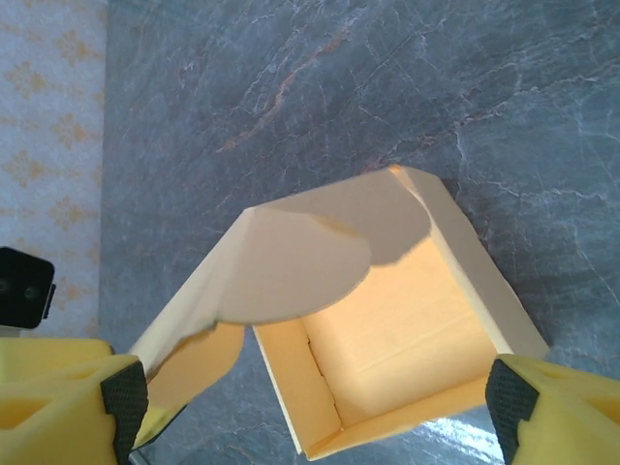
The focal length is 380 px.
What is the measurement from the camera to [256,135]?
1.078 ft

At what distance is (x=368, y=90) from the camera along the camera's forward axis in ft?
0.80

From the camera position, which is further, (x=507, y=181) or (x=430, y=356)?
(x=430, y=356)

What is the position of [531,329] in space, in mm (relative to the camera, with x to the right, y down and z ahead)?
(99, 46, 171)

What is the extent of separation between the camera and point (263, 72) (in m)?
0.32

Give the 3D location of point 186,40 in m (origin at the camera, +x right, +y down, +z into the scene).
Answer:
(-0.142, -0.211, 0.419)

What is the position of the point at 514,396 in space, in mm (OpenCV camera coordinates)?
(43, 36, 81)

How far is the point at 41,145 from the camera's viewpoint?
62.4 cm

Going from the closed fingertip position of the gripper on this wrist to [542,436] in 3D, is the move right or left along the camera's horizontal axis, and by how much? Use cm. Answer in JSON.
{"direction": "right", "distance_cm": 4.3}

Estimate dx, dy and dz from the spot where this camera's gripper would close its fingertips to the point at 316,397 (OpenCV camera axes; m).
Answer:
(0.001, 0.077, 0.159)

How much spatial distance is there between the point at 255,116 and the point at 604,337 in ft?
0.93

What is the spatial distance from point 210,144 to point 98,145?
16.70 inches

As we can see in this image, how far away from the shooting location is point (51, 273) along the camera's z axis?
0.770 ft

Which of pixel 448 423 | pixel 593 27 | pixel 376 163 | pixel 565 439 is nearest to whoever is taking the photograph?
pixel 565 439

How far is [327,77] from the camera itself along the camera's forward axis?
27.0cm

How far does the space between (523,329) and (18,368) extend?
200mm

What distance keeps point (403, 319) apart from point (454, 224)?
71 millimetres

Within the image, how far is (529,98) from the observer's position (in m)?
0.18

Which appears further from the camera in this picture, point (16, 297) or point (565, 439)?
point (16, 297)

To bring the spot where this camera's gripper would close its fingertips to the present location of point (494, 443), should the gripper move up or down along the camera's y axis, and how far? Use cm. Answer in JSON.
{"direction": "down", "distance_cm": 7.2}

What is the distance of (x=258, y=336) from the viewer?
251 mm

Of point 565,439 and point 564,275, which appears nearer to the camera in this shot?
point 565,439

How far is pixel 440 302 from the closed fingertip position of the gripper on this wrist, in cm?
13.3

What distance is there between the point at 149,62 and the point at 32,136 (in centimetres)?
28.4

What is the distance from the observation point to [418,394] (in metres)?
0.22

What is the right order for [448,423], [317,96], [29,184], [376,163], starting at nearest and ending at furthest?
[448,423]
[376,163]
[317,96]
[29,184]

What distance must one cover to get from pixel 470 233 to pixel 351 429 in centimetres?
14.7
